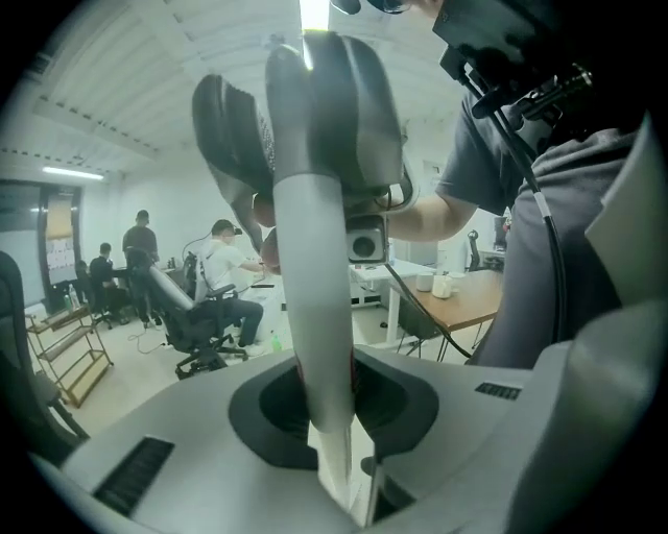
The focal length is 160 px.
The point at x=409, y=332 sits 4.8 feet from the camera.
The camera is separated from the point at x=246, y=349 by 4.4 feet.
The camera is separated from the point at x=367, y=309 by 7.3 feet.
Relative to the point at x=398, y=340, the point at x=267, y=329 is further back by 0.8 feet.
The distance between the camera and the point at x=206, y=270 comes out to 3.5 feet.
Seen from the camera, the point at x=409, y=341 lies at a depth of 4.4 feet.
